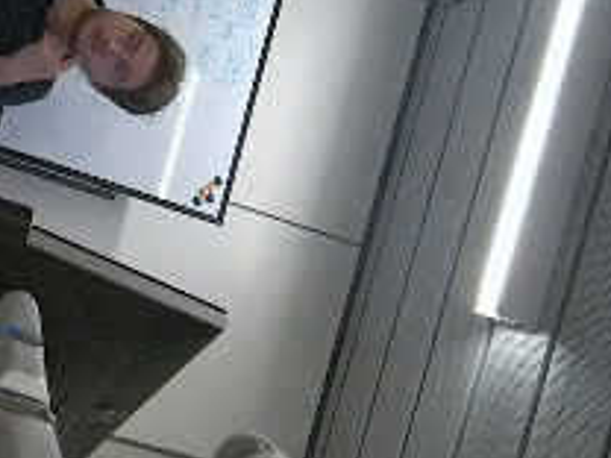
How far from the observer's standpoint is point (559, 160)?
1998 mm

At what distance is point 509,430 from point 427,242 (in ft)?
2.13

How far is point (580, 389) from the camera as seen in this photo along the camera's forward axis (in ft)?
6.00

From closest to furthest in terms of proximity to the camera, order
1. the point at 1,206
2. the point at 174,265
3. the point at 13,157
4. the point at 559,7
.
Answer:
the point at 1,206 < the point at 13,157 < the point at 559,7 < the point at 174,265

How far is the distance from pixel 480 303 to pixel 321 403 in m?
0.81

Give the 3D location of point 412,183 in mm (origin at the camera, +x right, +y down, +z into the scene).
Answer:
(317, -132, 2540)

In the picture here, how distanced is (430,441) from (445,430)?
0.06m

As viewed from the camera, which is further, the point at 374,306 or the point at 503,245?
the point at 374,306

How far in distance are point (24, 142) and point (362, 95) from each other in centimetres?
126.8

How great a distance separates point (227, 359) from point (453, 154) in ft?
3.13

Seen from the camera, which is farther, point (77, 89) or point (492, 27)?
point (492, 27)

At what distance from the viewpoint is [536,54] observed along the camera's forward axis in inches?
89.69

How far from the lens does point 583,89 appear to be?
6.622ft

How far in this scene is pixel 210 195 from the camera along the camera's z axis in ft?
6.99

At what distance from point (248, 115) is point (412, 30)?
0.80 metres

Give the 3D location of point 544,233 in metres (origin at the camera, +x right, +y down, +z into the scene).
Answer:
(0.546, 0.024, 1.987)

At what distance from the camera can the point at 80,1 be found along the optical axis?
56.71 inches

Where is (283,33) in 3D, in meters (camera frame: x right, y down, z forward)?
(-0.105, -0.625, 2.478)

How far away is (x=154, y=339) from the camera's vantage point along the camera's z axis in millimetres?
838

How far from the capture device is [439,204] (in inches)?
94.99

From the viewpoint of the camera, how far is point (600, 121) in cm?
203.3

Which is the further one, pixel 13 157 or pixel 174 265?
pixel 174 265

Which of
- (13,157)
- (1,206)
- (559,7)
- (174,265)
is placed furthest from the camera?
(174,265)
